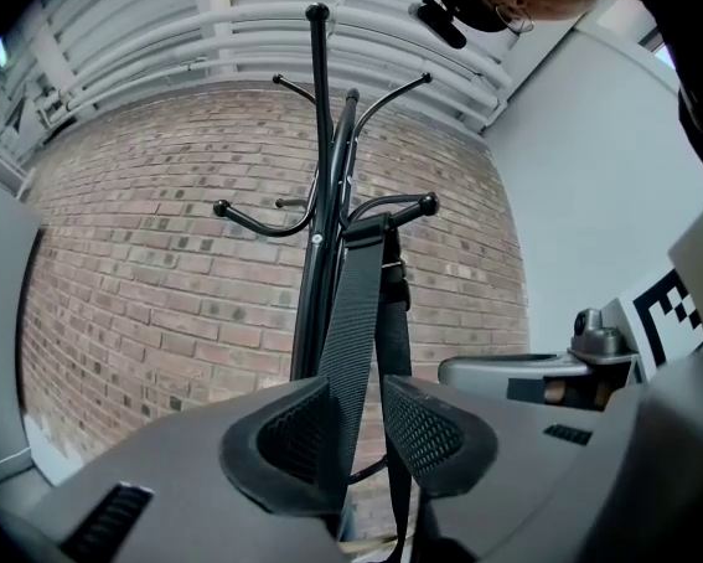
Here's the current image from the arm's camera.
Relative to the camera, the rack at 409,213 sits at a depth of 6.7 inches.
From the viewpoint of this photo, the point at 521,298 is 26.6 inches away.
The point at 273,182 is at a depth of 22.0 inches.
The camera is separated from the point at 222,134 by 22.7 inches.
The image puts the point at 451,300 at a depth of 23.1 inches.
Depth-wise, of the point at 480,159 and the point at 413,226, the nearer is the point at 413,226.
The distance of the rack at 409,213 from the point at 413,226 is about 19.8 inches.
